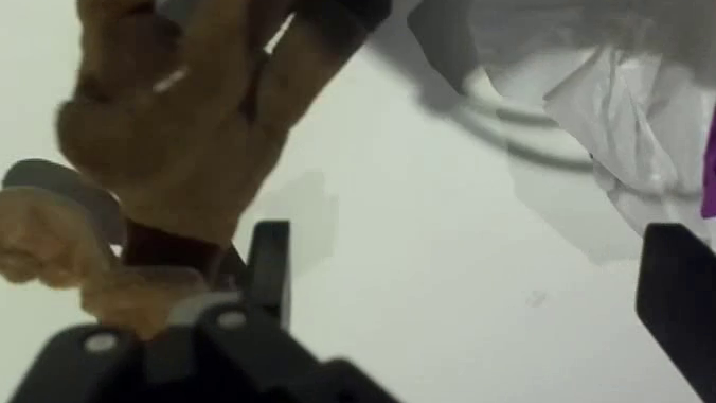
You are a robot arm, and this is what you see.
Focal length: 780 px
<question>What's nearer the camera in this picture, the spot at pixel (x=685, y=235) or the spot at pixel (x=476, y=321)?</question>
<answer>The closer one is the spot at pixel (x=685, y=235).</answer>
<question>Distance from camera to the spot at pixel (x=348, y=176): does it exceed 0.2 m? Return a boolean.</question>
<answer>True</answer>
<question>Give the depth of the spot at pixel (x=536, y=140) relative to the camera.</question>
<answer>Its depth is about 0.348 m.</answer>
<question>Say the depth of the spot at pixel (x=463, y=288).</question>
<answer>0.393 m.</answer>
<question>quick check: the spot at pixel (x=477, y=186) or the spot at pixel (x=569, y=108) closer to cam?</question>
<answer>The spot at pixel (x=569, y=108) is nearer.</answer>
